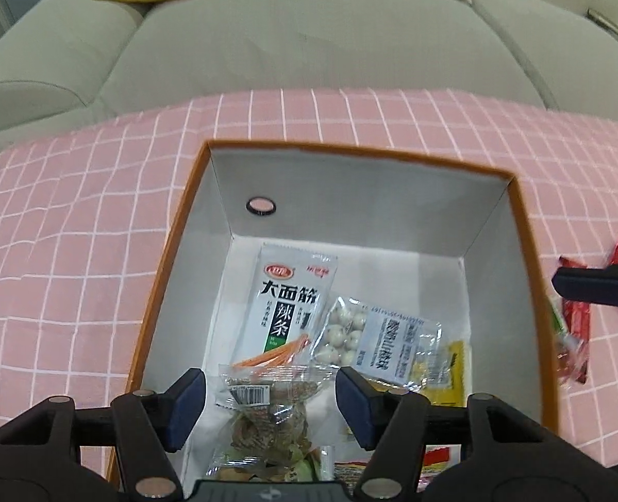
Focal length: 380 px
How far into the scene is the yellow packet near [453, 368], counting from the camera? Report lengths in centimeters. 26.0
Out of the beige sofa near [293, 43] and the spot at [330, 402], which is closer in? spot at [330, 402]
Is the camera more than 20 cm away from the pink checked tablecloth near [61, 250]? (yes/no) Yes
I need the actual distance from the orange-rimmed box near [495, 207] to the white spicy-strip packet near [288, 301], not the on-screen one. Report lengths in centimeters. 17.1
